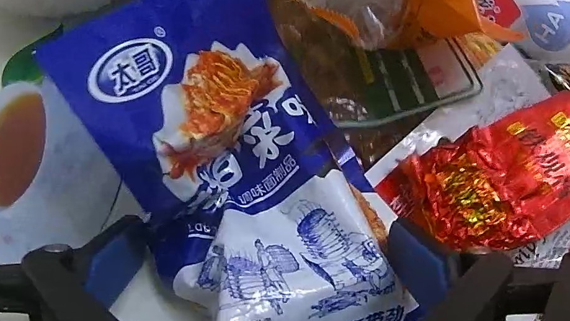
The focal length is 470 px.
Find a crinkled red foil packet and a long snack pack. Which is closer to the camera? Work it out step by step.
Crinkled red foil packet: at (515, 178), depth ≈ 16.6 cm
Long snack pack: at (184, 83), depth ≈ 13.6 cm
Compare the depths: 13.6 < 16.6
Closer: long snack pack
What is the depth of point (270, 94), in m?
0.148
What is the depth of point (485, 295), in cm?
7.7
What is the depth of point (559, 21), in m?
0.277
